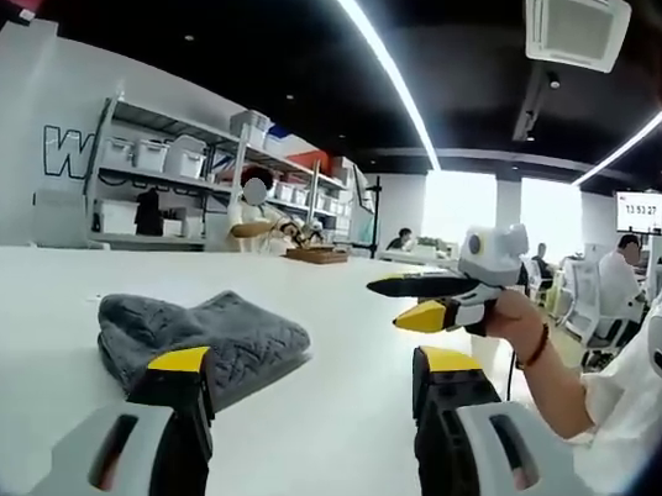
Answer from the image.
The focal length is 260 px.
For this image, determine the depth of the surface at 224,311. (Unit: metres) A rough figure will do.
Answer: It's about 0.34 metres away.
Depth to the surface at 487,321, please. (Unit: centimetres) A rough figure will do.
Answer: Depth: 27 centimetres.
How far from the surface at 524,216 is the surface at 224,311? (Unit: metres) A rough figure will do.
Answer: Around 6.28 metres, point to point.
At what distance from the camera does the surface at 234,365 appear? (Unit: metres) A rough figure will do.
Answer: It's about 0.22 metres away.
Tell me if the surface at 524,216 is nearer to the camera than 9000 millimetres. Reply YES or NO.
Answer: YES
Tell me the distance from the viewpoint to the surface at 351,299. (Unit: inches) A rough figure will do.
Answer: Somewhere near 28 inches.
